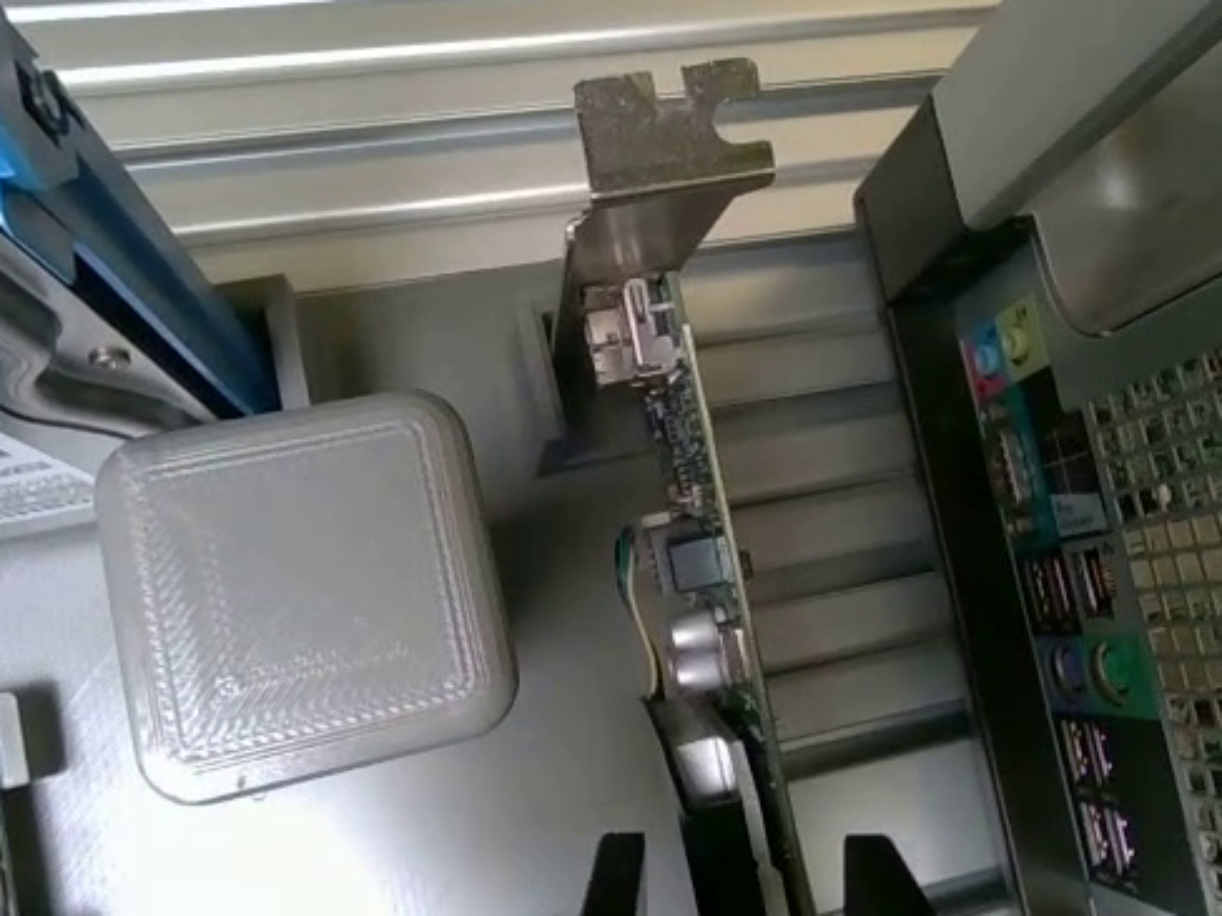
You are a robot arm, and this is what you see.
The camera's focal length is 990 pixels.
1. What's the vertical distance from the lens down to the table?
8.6 in
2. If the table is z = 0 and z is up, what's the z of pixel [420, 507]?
5.6 in
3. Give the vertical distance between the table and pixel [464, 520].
5.5 in
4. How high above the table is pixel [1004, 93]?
3.0 in
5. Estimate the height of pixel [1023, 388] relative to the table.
1.4 in
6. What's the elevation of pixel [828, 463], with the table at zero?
0.0 in
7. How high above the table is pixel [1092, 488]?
1.9 in
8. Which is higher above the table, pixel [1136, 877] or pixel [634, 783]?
pixel [1136, 877]
